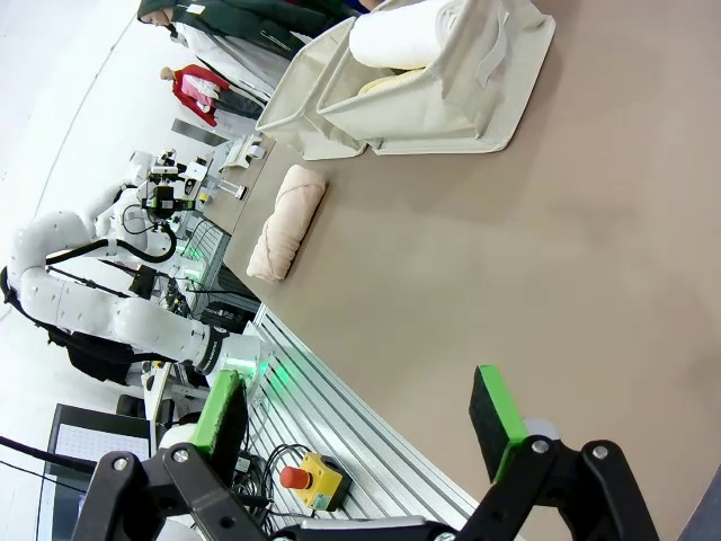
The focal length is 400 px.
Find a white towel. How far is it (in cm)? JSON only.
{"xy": [301, 191], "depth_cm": 68.8}
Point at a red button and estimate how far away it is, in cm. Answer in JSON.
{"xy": [294, 478], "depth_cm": 59.8}
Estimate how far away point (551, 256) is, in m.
0.321
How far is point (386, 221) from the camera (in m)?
0.539
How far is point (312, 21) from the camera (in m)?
1.477
